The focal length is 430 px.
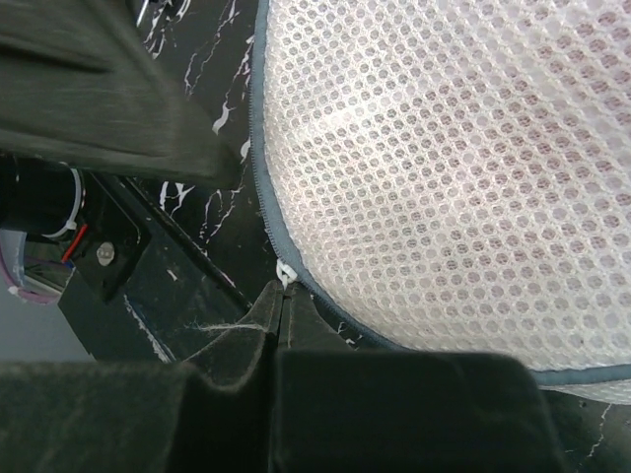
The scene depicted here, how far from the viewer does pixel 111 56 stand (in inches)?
4.07

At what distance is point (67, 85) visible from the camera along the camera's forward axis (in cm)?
10.2

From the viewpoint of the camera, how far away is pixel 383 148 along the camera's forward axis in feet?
0.431

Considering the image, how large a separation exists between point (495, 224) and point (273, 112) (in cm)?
8.0

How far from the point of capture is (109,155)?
10.4 cm

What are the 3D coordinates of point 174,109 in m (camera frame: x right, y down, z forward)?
(-0.036, -0.032, 0.108)

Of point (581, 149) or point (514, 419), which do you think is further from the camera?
point (581, 149)

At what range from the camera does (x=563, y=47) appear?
10.5cm

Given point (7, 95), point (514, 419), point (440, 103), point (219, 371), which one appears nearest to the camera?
point (514, 419)

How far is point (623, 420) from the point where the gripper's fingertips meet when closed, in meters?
0.145

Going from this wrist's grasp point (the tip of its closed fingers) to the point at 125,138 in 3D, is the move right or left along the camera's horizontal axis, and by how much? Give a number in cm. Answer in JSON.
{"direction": "left", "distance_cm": 3.7}

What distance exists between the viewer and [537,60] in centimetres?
10.8

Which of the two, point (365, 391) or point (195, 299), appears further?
point (195, 299)

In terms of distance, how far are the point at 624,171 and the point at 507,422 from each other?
95 mm

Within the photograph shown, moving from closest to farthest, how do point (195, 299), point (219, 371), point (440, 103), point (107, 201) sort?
1. point (219, 371)
2. point (440, 103)
3. point (195, 299)
4. point (107, 201)

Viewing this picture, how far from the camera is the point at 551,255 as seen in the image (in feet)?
0.357

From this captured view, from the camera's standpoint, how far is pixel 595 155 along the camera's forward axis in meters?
0.104

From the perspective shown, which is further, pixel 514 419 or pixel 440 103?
pixel 440 103

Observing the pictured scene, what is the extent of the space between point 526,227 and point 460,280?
0.87 inches

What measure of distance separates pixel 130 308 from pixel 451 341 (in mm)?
267

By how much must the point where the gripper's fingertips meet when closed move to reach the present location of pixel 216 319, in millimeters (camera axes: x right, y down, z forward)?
(-55, 36, 131)

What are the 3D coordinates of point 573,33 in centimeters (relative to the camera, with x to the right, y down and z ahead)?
(6.2, -4.9, 10.3)

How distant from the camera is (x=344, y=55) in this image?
134 millimetres

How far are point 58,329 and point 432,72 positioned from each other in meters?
0.373

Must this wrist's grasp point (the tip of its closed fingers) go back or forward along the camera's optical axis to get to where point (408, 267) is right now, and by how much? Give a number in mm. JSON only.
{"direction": "back", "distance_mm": 22}

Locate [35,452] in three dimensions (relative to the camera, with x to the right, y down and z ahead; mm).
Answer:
(-19, 15, 28)
